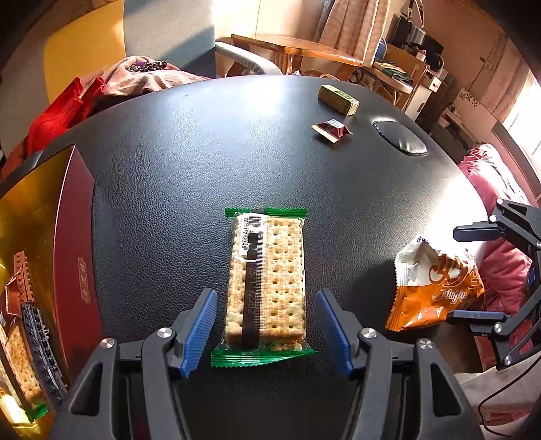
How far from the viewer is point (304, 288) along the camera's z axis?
0.411ft

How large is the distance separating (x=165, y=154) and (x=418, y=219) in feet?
1.022

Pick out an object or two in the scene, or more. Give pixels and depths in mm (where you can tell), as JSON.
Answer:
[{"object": "black worktop", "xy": [169, 162], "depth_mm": 195}, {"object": "small green box", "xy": [338, 98], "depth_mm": 295}, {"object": "red container", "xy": [73, 237]}, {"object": "cracker packet", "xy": [265, 281], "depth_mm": 124}, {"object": "small red sachet", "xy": [331, 130], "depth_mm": 245}]

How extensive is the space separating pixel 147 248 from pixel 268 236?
9.7 cm

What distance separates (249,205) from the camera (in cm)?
18.0

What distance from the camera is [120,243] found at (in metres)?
0.145

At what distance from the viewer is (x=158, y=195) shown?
6.82 inches

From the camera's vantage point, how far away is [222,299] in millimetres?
138

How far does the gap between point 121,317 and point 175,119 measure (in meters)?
0.254

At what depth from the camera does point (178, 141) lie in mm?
214

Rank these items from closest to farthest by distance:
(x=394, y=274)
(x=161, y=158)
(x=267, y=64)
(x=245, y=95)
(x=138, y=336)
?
(x=138, y=336), (x=394, y=274), (x=161, y=158), (x=245, y=95), (x=267, y=64)

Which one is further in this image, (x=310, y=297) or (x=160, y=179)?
(x=160, y=179)

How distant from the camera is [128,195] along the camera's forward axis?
169 millimetres

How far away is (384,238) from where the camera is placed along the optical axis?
7.27 inches

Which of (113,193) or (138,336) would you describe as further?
(113,193)

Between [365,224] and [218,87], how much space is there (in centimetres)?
33.9

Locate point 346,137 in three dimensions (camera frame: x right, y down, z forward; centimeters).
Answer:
(11.9, -14.6, 26.6)

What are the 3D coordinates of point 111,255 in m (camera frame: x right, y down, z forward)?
(-0.129, 0.016, 0.138)
